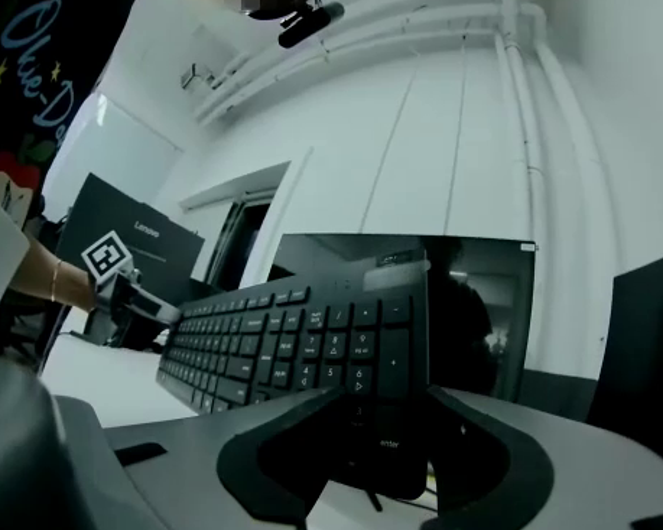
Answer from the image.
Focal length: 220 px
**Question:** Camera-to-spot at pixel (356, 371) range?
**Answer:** 0.103m.

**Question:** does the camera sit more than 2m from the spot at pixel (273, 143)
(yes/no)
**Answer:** No.

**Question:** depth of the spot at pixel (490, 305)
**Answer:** 0.271m.

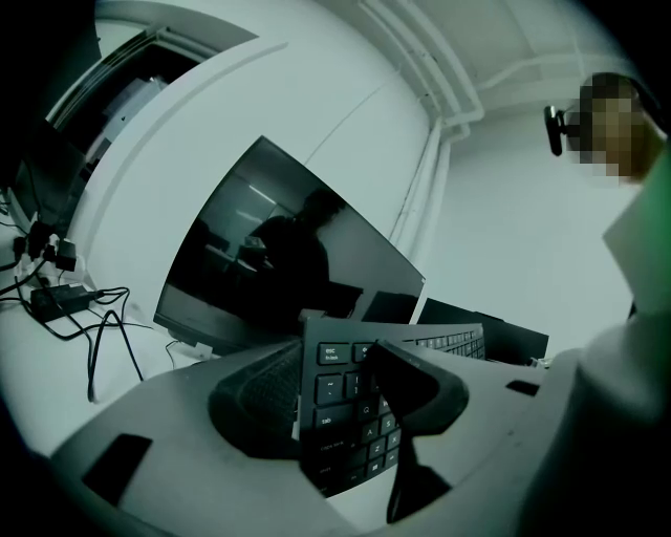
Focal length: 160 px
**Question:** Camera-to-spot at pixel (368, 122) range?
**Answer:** 0.617m.

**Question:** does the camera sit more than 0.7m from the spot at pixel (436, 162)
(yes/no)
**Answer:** Yes.

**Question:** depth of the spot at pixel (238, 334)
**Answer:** 0.236m.

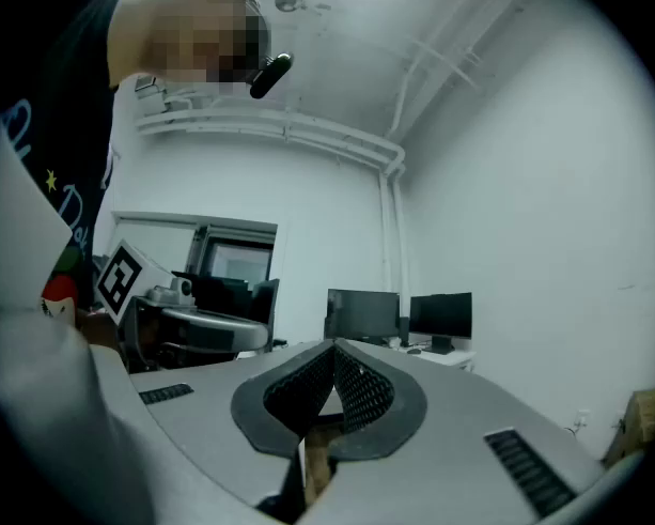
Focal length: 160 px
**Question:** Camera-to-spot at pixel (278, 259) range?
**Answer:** 1.342m.

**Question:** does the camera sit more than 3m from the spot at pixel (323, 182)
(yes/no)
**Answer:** No.

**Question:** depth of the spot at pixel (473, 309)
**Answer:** 0.978m.

